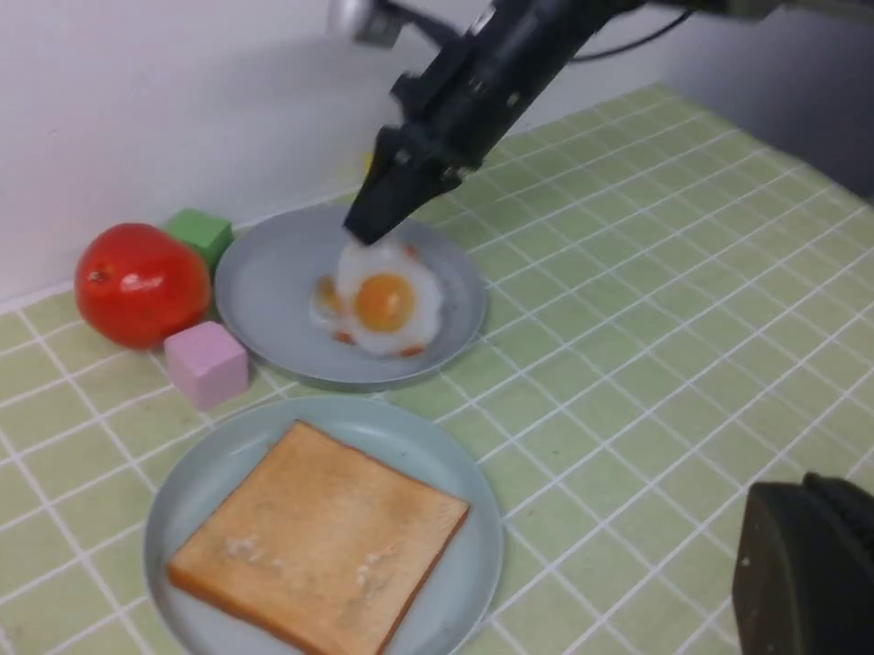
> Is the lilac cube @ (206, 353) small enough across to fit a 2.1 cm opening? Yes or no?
no
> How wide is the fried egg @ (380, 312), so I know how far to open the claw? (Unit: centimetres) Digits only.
8.1
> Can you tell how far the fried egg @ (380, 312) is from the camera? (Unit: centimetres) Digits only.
54.5
